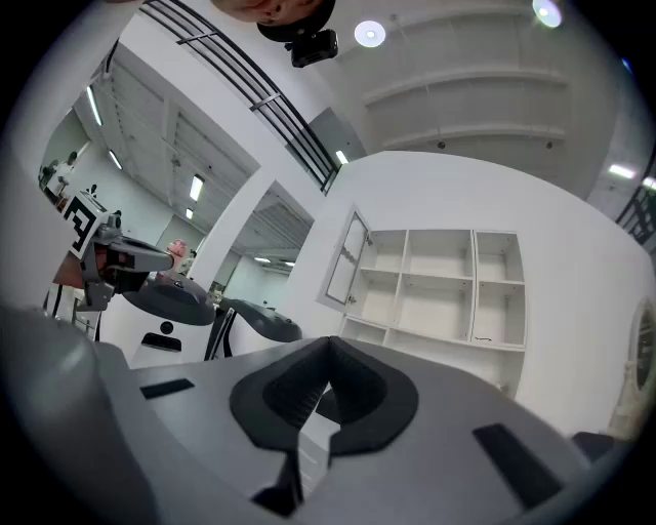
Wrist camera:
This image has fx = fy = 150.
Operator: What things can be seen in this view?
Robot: There is a grey and black gripper, a white cabinet with shelves, ceiling lights, a black railing, a black and white square marker and part of a person's head in a black cap.
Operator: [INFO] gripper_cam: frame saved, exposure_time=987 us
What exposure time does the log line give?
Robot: The log line gives an exposure time of 987 us.
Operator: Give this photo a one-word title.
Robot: Workshop
Operator: Tell me the distance from the viewpoint to the door located at (349, 258).
Robot: About 3.1 feet
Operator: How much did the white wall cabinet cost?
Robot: The photo can't show what the cabinet cost, so I can't tell.
Operator: Can you estimate how far the spot at (214, 194) is from the door located at (349, 258)?
Robot: About 11.3 feet
